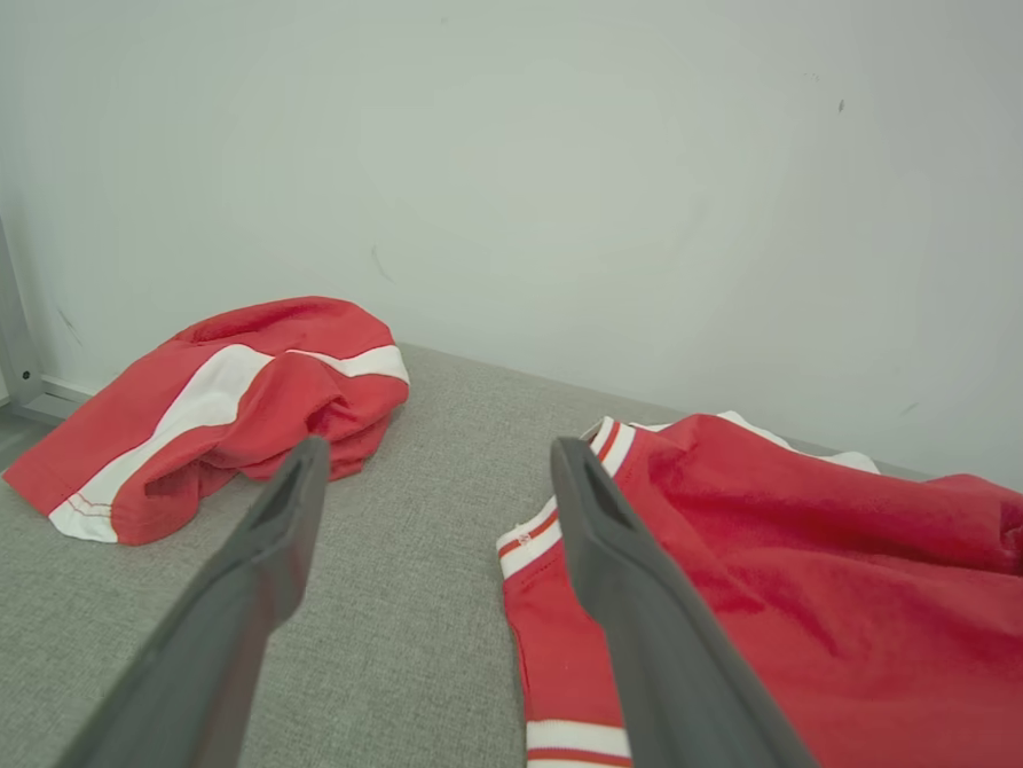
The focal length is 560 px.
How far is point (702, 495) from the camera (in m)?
0.264
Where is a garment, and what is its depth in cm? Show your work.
Pixel: (283, 370)
Endpoints: (12, 485), (400, 356)
Apparent size = √((400 - 12)² + (485 - 356)²) = 409 px
Physical size ≈ 21.6 cm
Depth = focal length × physical size / apparent size = 560 × 21.6 / 409 = 29.6 cm
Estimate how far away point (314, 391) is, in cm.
28.1
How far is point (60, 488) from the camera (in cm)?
27.0
